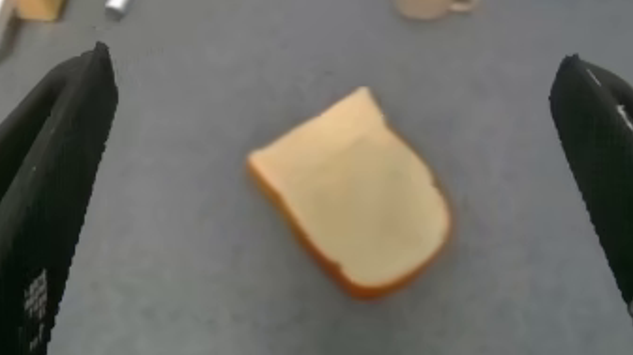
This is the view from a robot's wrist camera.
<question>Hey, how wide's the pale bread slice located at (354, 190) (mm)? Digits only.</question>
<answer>105</answer>
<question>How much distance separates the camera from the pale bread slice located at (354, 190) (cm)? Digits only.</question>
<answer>42.8</answer>
